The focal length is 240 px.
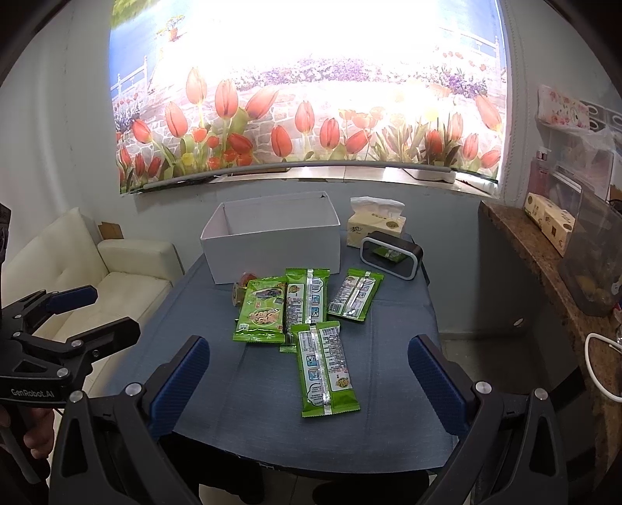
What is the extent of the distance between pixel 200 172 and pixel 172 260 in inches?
18.65

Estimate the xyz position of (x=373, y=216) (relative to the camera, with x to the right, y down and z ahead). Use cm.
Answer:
(16.4, -12.8, 56.4)

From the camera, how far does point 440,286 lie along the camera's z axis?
83.9 cm

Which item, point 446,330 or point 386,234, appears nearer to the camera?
point 386,234

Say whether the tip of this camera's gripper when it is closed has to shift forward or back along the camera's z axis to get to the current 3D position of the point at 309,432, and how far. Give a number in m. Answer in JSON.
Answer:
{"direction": "forward", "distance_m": 0.133}

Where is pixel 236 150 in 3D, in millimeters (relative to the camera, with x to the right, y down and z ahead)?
(-219, -370, 660)

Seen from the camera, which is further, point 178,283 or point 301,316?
point 178,283

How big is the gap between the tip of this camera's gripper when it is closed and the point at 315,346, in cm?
22.8

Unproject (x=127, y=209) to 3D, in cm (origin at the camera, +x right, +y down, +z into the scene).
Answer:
(-88.9, -29.0, 91.7)

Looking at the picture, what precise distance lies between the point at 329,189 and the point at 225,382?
610mm

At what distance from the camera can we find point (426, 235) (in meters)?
0.732

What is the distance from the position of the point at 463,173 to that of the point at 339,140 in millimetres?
427

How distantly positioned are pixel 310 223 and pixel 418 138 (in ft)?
1.389

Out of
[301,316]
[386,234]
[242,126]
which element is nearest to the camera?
[301,316]

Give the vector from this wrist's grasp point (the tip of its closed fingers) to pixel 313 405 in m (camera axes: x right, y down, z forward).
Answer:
(0.008, 0.149, 0.156)

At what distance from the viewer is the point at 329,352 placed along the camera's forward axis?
13.21 inches

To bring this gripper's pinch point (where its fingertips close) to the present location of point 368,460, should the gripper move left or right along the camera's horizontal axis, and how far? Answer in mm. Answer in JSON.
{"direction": "right", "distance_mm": 77}

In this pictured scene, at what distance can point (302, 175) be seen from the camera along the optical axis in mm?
738

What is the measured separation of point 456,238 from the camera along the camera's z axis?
710 mm

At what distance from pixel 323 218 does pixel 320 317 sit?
348 millimetres

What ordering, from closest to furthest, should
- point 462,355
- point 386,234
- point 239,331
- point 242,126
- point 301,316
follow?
point 239,331, point 301,316, point 386,234, point 242,126, point 462,355

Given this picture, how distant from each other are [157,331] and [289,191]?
1.860ft

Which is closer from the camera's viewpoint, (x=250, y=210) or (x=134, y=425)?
(x=134, y=425)

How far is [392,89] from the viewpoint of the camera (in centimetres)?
49.5

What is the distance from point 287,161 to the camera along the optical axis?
67.5cm

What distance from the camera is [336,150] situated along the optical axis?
2.102 feet

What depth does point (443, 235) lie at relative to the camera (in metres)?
0.717
